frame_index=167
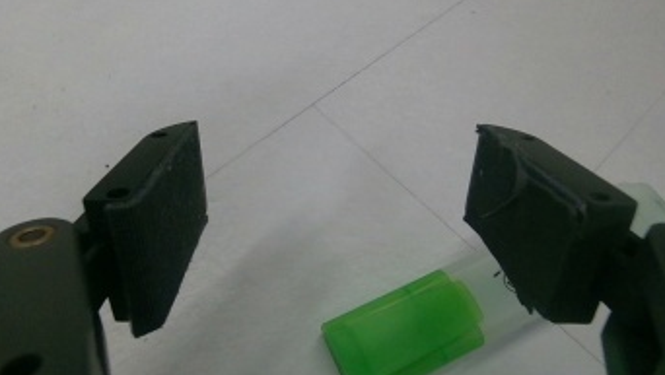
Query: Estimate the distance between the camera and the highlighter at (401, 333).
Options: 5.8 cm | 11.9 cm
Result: 11.9 cm
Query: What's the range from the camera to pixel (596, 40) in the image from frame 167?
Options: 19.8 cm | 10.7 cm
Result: 19.8 cm
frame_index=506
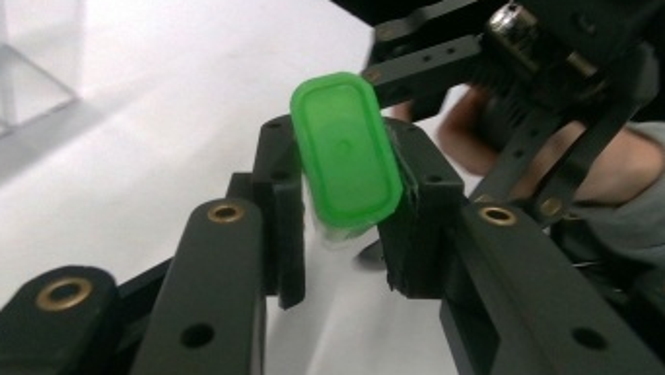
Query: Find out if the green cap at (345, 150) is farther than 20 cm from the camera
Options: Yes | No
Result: No
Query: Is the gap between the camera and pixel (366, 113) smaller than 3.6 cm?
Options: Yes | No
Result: No
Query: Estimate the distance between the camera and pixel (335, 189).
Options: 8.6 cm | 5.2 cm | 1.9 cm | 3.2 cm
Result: 8.6 cm
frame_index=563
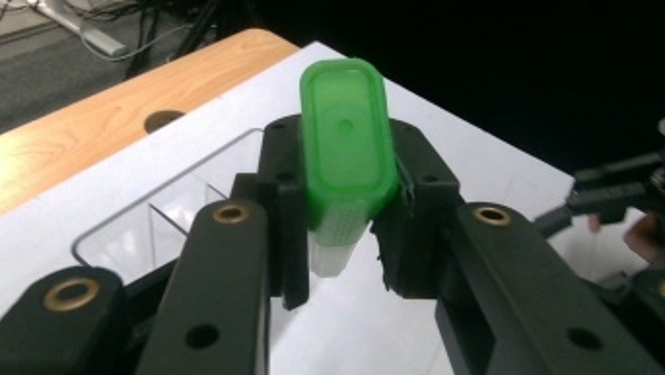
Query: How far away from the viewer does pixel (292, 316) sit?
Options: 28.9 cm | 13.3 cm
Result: 28.9 cm
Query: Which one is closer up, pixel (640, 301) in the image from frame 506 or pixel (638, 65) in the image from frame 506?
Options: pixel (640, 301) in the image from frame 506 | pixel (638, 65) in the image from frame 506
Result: pixel (640, 301) in the image from frame 506
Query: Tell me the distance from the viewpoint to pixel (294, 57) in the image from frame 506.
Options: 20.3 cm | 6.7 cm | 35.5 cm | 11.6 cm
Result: 35.5 cm
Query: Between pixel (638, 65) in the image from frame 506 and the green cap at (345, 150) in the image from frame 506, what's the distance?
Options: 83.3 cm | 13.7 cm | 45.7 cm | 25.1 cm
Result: 13.7 cm
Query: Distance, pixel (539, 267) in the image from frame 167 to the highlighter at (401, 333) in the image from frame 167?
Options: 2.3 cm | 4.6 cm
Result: 4.6 cm
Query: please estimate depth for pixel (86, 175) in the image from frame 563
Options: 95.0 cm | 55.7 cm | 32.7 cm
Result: 32.7 cm
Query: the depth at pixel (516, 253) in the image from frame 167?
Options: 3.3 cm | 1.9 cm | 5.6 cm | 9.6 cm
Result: 9.6 cm
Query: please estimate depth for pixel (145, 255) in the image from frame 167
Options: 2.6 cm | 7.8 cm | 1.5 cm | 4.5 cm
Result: 7.8 cm
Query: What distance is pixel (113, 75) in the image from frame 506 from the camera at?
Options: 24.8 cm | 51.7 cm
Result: 24.8 cm
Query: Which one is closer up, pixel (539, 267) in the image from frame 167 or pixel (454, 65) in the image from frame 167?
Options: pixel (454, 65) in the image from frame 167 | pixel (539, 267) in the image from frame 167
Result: pixel (539, 267) in the image from frame 167
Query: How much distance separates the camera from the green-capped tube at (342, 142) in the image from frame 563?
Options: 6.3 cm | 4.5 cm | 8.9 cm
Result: 8.9 cm
